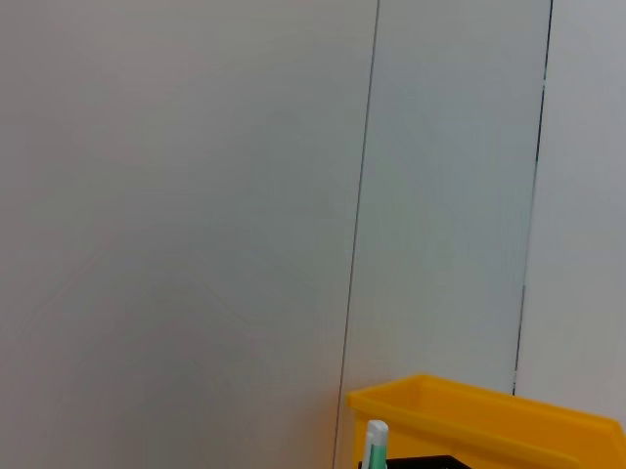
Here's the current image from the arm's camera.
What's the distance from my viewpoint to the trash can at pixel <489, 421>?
That's 55.3 cm.
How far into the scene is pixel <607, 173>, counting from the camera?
It's about 80.0 cm away.
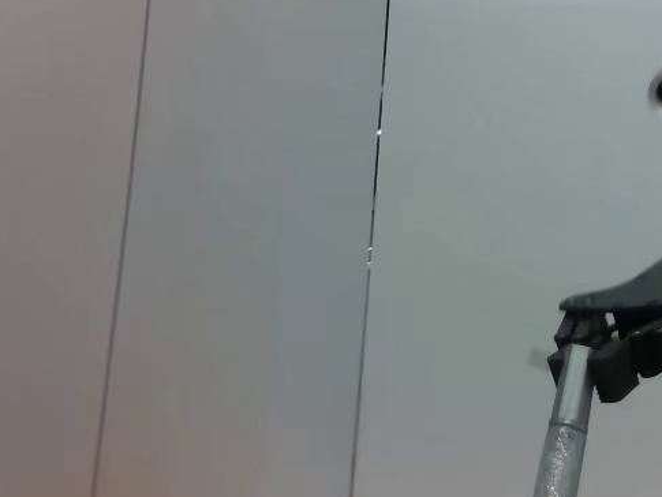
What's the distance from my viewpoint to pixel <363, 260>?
That's 91.8 cm.
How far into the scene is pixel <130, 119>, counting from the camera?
It's about 57.3 cm away.
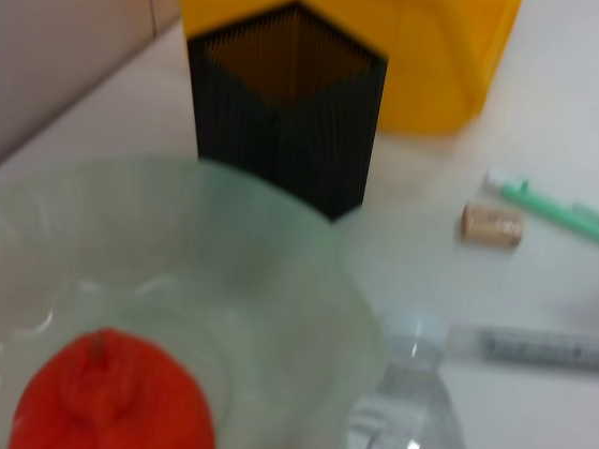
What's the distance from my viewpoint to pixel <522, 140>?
That's 44.7 cm.
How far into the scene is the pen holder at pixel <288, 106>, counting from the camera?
It's about 28.9 cm away.
